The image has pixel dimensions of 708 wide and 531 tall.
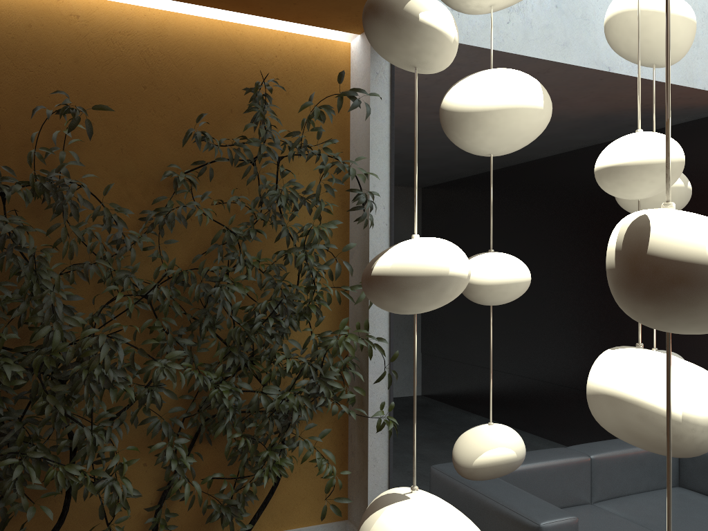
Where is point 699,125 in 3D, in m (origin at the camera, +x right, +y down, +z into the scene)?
(2.78, -1.13, 4.93)

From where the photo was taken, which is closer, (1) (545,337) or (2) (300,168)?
(2) (300,168)

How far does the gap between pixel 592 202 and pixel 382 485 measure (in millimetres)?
3951

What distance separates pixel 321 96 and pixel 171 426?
1856 mm

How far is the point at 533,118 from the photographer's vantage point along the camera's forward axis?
2.13 feet

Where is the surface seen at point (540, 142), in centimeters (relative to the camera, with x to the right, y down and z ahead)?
(178, -117, 585)

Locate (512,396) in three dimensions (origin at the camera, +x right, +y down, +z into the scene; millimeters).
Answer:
(1815, 1499, 7014)

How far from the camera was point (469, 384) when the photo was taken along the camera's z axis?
306 inches

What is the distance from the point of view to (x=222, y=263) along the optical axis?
3061mm

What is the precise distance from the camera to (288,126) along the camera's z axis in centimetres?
321

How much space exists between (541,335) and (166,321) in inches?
184

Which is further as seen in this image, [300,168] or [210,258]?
[300,168]

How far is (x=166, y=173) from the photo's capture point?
282cm

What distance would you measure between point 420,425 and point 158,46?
5.31 metres

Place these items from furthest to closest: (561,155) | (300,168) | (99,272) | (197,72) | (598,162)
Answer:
(561,155) > (300,168) > (197,72) > (99,272) > (598,162)

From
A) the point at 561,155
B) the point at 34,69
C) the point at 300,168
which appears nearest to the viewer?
the point at 34,69

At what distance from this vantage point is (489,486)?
307cm

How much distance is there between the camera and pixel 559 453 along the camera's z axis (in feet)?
12.0

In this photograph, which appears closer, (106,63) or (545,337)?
(106,63)

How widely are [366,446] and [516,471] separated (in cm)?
92

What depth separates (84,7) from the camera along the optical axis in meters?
2.82

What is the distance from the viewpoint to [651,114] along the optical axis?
4.81m

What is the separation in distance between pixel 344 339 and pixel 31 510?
4.86 ft
